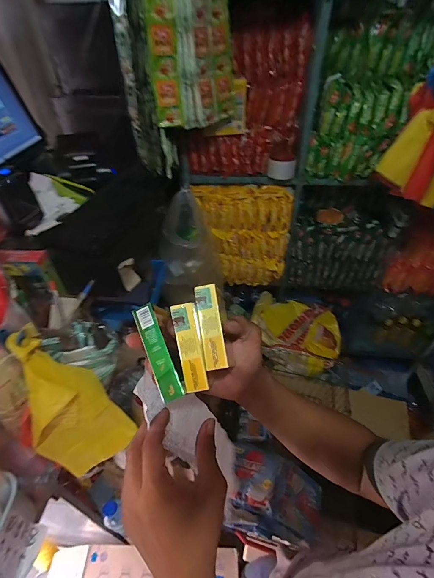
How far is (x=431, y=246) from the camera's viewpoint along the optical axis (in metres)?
0.927

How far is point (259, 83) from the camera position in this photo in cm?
77.9

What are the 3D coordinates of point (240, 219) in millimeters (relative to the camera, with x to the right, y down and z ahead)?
(75, -218, 936)

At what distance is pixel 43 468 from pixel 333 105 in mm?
969

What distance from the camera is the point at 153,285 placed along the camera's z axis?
0.828 m

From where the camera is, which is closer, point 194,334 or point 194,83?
point 194,334

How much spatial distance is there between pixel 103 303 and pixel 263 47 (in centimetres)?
74.5

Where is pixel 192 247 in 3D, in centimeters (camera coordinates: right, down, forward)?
(-6.5, -11.1, 79.7)

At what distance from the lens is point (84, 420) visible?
1.625ft

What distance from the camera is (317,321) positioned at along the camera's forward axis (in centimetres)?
110.3

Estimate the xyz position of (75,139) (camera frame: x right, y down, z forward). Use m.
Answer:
(-0.363, -0.384, 0.769)

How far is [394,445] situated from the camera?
1.141 ft

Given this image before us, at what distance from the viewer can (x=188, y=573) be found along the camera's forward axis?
0.245 m

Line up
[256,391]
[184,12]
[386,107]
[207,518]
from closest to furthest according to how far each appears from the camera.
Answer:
1. [207,518]
2. [256,391]
3. [184,12]
4. [386,107]

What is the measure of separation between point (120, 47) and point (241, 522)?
1.012 metres

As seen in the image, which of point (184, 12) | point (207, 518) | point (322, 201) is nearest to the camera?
point (207, 518)

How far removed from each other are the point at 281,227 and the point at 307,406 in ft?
2.136

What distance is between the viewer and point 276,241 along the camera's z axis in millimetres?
973

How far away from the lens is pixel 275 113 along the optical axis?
81.9cm

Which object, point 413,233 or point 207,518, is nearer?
point 207,518

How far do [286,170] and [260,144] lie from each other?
0.100 m

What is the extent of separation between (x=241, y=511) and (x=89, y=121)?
1071 mm
